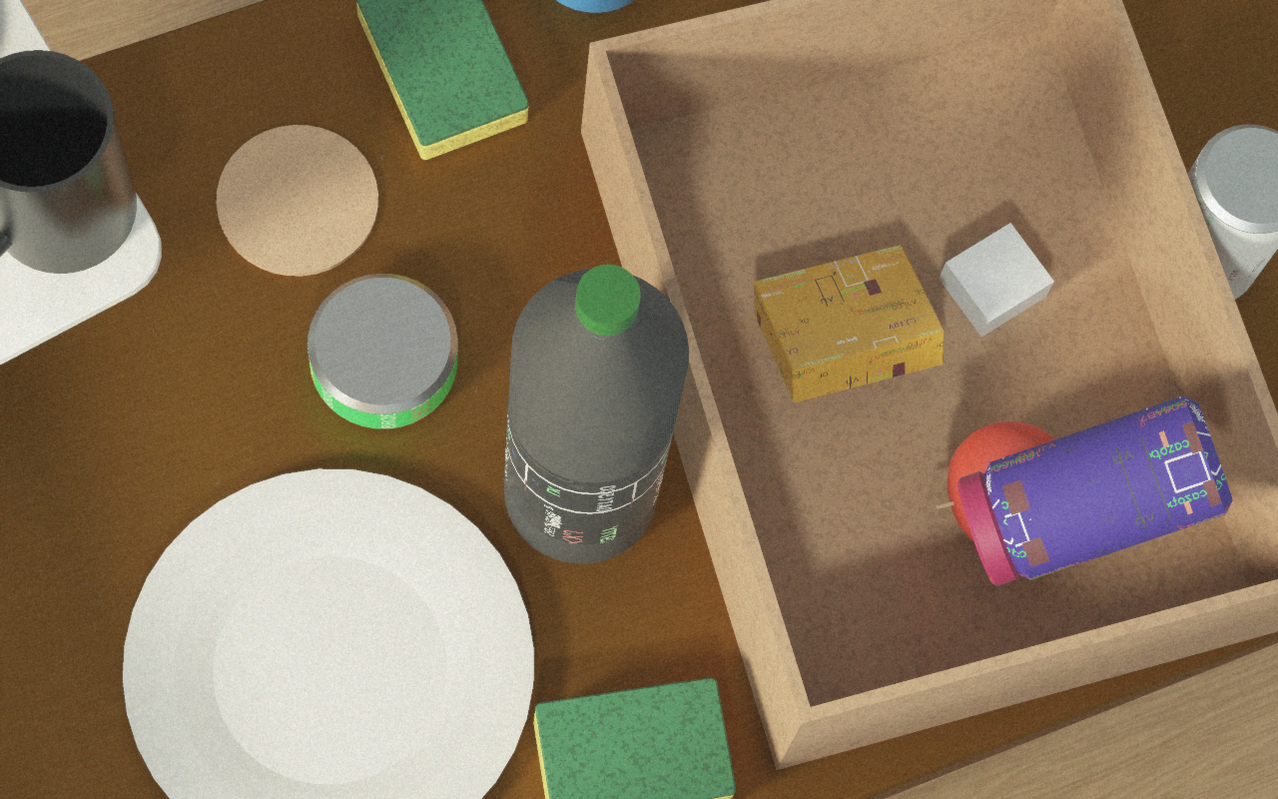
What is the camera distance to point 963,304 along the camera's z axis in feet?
5.411

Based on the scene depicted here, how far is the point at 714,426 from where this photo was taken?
1.501 m

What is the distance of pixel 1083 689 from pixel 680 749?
0.239m

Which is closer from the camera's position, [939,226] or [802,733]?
[802,733]

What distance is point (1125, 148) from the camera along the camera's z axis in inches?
64.29

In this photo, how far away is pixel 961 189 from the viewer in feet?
5.521

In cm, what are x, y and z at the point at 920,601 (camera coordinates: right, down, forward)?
(15.9, 11.5, 159.8)

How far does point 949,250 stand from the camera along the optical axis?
167.0cm

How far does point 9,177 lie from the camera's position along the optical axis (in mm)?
1519

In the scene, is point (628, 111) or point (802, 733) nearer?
point (802, 733)

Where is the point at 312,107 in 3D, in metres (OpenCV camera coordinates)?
(-0.195, -0.174, 1.678)

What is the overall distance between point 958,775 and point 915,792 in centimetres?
3.7

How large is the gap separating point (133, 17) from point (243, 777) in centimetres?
100.5

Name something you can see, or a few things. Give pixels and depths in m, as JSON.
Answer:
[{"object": "can", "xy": [382, 351], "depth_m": 1.593}, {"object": "jar", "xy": [1095, 491], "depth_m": 1.475}]

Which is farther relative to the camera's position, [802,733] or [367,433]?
[367,433]

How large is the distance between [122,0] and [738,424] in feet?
3.149

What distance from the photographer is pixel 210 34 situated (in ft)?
5.541

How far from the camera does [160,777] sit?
152.7 cm
